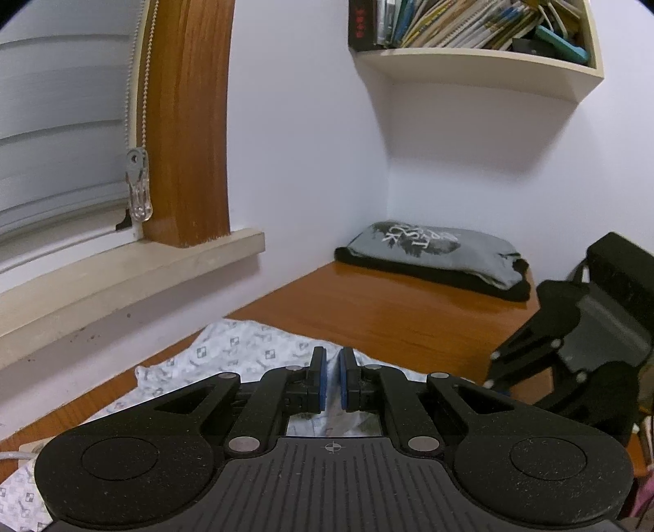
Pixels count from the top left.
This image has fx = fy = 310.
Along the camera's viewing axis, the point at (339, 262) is 0.634 m out.
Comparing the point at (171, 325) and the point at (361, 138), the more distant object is the point at (361, 138).
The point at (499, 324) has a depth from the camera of 0.406 m.
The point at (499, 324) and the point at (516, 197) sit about 0.443 m from each other.
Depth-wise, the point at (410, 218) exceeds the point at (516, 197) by 0.163 m.
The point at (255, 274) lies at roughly 0.449 m from the camera.
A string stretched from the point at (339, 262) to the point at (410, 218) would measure 0.313 m.
